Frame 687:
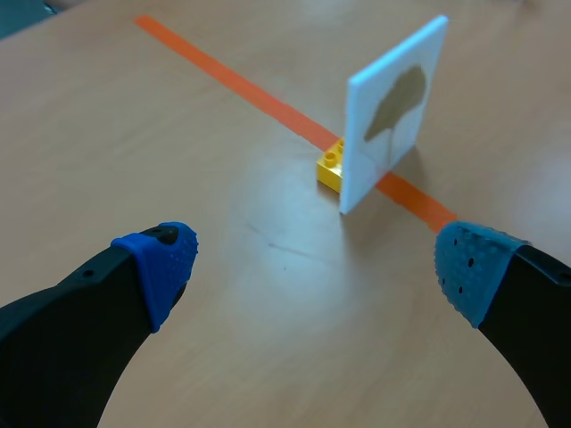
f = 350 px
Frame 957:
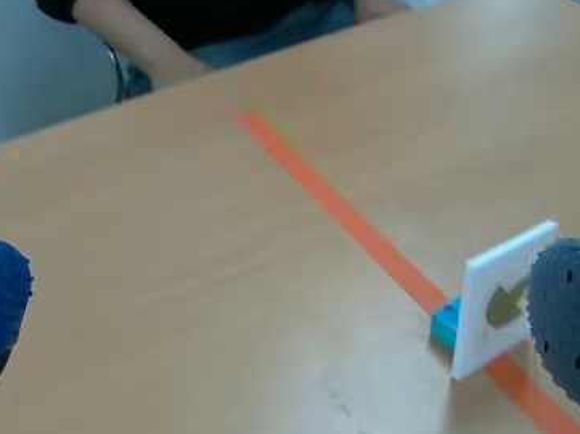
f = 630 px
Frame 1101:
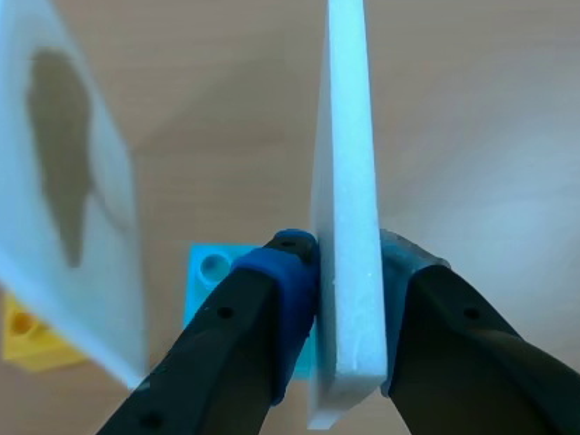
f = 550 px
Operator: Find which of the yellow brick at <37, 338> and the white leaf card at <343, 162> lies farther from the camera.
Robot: the yellow brick
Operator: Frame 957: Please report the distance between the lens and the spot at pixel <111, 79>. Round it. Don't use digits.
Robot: one hundred fifteen centimetres
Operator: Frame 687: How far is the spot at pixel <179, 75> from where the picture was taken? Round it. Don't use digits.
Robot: thirty-five centimetres
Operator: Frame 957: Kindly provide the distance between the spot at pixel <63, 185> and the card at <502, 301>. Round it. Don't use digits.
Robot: thirty-seven centimetres
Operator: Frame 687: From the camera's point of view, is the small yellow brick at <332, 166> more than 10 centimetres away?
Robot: yep
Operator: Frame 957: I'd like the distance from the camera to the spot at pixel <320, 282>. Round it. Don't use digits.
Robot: forty-five centimetres
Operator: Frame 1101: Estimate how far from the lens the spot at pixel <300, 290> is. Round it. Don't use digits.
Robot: thirteen centimetres
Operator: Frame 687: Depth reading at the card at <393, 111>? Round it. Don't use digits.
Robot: twenty-one centimetres
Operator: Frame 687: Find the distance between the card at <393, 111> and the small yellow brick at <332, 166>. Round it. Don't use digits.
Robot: six centimetres
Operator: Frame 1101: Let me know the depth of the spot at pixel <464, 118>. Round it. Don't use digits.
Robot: twenty-two centimetres
